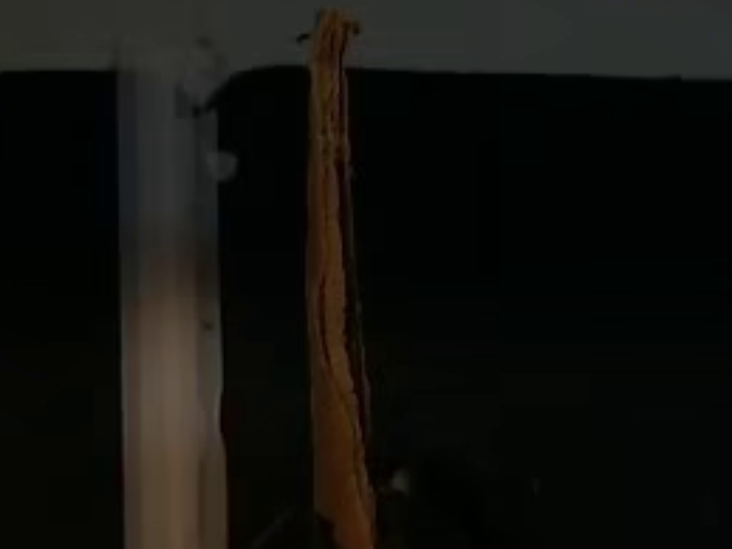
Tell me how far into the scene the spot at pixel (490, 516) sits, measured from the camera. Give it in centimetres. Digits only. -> 67.1
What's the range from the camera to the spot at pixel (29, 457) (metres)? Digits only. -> 0.658
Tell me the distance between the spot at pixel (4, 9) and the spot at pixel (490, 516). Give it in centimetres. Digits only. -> 42.4
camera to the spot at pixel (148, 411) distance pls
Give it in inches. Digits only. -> 26.3
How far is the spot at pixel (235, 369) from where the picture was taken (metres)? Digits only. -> 0.675
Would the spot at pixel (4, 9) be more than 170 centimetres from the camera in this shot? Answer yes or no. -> no
